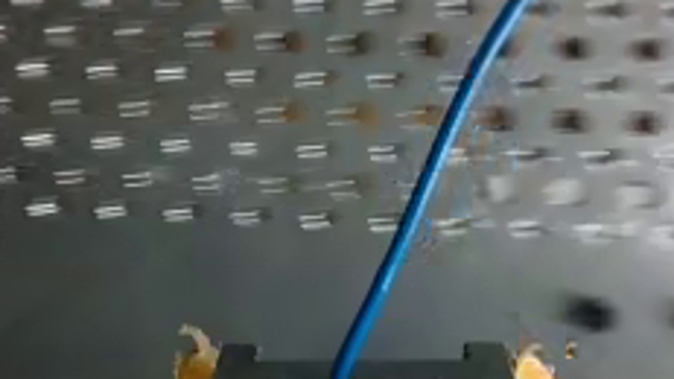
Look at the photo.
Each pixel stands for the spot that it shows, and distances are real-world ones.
[INFO] the spot at pixel (331,214) / the spot at pixel (389,316) distance: 34 mm
[INFO] the spot at pixel (663,199) z distance from camera: 246 mm
[INFO] the spot at pixel (121,211)–the spot at pixel (663,199) distance: 155 mm
[INFO] Euclidean the spot at pixel (634,249)–the spot at pixel (132,115): 148 mm
